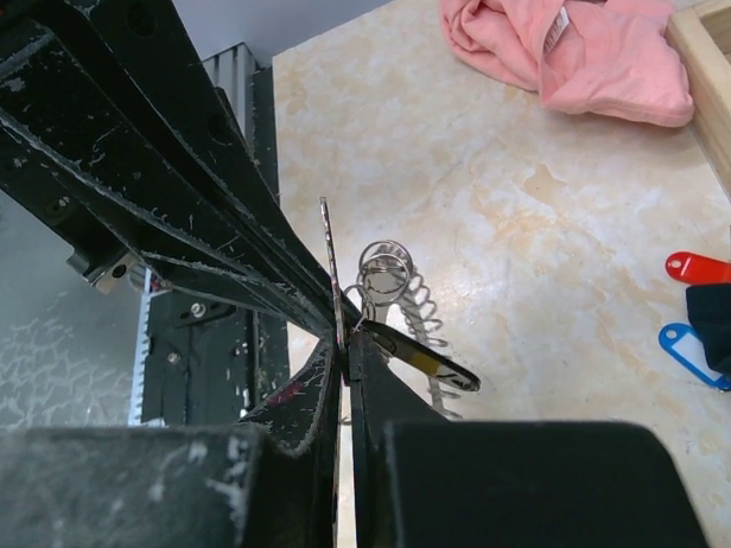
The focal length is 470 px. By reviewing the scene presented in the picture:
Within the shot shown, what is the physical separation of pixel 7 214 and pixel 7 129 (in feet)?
2.335

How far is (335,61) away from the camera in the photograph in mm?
554

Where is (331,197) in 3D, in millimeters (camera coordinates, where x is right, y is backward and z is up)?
(-34, -462, 76)

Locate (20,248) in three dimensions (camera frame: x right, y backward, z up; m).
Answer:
(-0.461, -0.612, 0.034)

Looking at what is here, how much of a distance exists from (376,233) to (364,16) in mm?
317

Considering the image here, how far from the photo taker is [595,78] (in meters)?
0.355

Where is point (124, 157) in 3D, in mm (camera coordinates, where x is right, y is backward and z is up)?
(-61, -117, 30)

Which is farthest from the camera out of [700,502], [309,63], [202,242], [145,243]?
[309,63]

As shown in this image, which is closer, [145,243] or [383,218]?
[145,243]

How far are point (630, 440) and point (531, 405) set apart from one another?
30.7 cm

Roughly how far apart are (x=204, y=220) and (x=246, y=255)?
16 mm

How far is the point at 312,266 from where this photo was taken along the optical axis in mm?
151

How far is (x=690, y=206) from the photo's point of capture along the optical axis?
0.333 meters

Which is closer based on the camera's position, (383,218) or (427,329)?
(427,329)

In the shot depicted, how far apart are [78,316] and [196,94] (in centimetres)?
48.3

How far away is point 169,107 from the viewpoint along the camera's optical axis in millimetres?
121

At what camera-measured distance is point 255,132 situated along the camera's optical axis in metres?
0.567

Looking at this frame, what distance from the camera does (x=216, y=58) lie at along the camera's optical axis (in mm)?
648

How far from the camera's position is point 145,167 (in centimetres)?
12.1

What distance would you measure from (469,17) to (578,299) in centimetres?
28.5

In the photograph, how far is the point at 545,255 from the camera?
357mm

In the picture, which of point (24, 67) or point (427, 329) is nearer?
point (24, 67)

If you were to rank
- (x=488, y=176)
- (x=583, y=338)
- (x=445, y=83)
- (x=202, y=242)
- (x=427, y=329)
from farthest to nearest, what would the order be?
(x=445, y=83) > (x=488, y=176) > (x=427, y=329) > (x=583, y=338) > (x=202, y=242)
